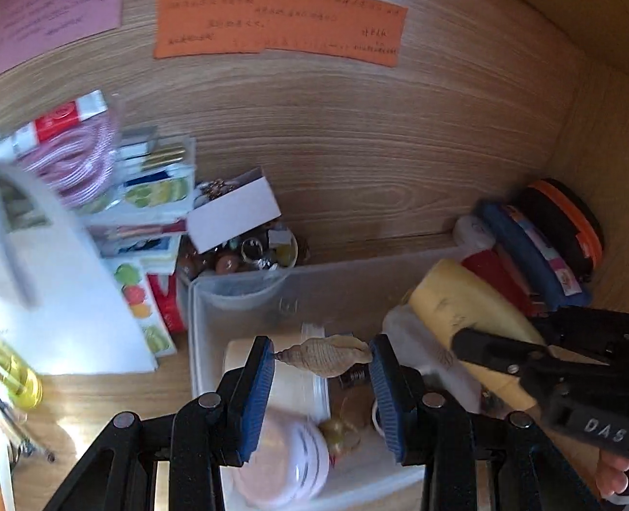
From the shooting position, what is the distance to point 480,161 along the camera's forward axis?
0.335 m

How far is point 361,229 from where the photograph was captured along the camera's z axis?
359 mm

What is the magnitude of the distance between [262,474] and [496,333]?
0.477 ft

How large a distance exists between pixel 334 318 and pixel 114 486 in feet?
0.782

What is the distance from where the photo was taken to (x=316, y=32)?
194mm

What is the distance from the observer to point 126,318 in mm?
175

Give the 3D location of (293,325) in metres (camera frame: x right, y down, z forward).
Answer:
(-0.019, 0.063, 0.262)

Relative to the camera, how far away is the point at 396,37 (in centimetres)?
20.8

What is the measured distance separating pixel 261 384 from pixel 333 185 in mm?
244

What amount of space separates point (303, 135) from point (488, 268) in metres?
0.204

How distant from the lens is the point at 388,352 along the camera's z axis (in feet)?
0.338

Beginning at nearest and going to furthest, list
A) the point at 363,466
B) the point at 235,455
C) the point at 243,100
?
1. the point at 235,455
2. the point at 363,466
3. the point at 243,100

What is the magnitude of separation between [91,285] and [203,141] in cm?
15.4

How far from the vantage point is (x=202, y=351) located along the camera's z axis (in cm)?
16.8

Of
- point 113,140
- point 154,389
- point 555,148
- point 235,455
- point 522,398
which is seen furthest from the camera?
point 555,148

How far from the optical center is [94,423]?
0.165m

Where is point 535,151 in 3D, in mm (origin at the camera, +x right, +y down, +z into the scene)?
(330, -163, 339)

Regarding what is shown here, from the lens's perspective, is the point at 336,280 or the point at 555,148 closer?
the point at 336,280

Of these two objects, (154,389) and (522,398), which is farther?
(154,389)

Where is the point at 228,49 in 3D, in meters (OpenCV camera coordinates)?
(-0.068, -0.163, 0.187)

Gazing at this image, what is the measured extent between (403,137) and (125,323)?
1.002 feet

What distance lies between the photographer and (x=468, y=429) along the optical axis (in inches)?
2.36
